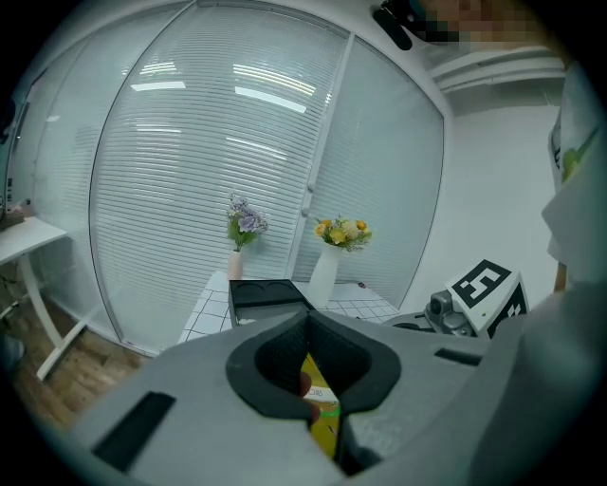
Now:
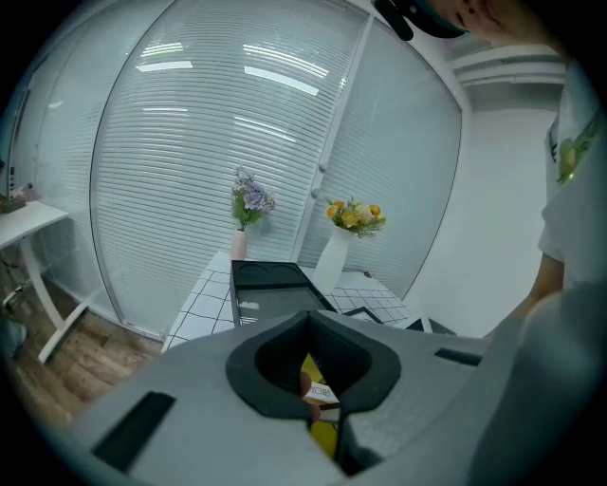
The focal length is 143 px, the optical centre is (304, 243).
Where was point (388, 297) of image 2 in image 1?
[382, 306]
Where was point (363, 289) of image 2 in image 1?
[357, 300]
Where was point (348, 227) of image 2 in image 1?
[336, 243]
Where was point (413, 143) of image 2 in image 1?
[396, 156]
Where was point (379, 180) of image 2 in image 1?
[366, 195]
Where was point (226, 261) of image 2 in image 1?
[224, 281]
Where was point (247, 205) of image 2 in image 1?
[241, 228]
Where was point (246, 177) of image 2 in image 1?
[239, 202]
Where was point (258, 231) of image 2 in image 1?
[253, 250]
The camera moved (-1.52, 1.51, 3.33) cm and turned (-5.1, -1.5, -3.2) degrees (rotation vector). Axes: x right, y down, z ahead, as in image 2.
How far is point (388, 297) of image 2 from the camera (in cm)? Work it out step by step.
Same point in image 1: (382, 306)
Lens distortion: too large to triangulate
Estimated depth ≈ 57.8 cm
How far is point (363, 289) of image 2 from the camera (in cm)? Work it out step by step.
Same point in image 1: (357, 300)
Lens distortion: small
With the camera's turn undone = (357, 300) rotated by (5.1, 1.5, 3.2) degrees = (357, 289)
Disparity in x = 357 − 363 = -6 px, too small to triangulate
Estimated depth ≈ 59.5 cm
